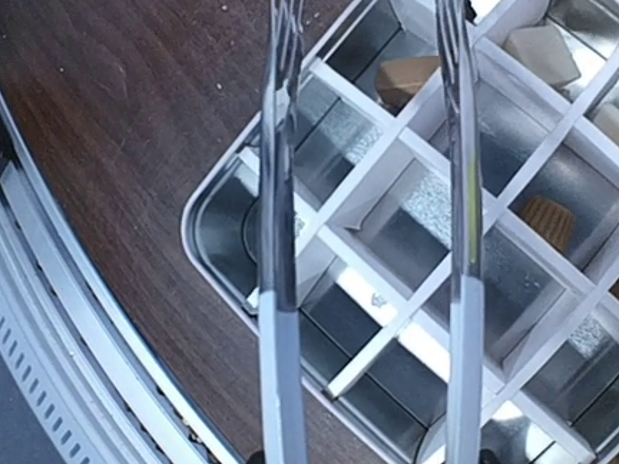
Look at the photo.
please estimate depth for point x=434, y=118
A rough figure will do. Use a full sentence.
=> From the lens, point x=434, y=118 is about 18 cm away.
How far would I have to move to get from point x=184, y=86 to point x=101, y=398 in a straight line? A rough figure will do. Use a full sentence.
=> A string stretched from point x=184, y=86 to point x=101, y=398 would measure 20 cm.
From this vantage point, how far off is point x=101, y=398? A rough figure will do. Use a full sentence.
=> Along the camera's viewing axis, point x=101, y=398 is 28 cm out.
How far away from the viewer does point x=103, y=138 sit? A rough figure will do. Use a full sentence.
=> The depth of point x=103, y=138 is 28 cm.
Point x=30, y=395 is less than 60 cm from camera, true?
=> Yes
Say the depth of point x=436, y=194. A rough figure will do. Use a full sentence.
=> The estimated depth of point x=436, y=194 from the camera is 21 cm.
